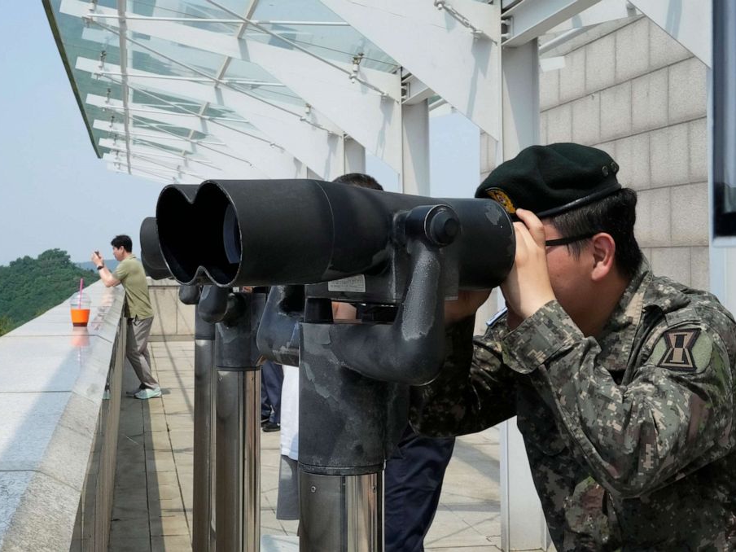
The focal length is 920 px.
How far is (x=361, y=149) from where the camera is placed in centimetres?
1047

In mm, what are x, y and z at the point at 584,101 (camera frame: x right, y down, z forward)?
(1871, -1512, 7978)

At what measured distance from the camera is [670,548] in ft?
5.44

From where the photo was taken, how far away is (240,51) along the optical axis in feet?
30.0

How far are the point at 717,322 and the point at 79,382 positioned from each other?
176 centimetres

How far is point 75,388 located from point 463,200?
4.85 feet

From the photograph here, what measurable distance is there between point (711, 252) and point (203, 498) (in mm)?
2192

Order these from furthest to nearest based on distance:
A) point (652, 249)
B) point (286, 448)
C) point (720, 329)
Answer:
point (652, 249) > point (286, 448) > point (720, 329)

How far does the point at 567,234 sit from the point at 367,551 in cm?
69

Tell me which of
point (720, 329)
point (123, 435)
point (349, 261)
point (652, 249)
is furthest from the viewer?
point (123, 435)

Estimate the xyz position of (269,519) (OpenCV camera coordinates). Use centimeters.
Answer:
(-68, 167, 634)

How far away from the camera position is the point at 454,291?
4.33 ft

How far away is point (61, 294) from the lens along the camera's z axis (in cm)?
1366

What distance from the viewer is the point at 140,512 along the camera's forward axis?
6.69m

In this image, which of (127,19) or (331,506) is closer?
(331,506)

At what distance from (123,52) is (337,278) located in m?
11.0

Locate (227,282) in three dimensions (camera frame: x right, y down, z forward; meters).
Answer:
(-0.20, 0.01, 1.33)

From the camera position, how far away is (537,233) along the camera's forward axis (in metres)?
1.54

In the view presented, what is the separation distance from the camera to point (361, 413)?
133 centimetres

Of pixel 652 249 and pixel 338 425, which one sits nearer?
pixel 338 425

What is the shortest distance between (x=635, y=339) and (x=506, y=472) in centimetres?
388

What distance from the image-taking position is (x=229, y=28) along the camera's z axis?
905cm

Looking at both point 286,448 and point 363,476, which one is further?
point 286,448
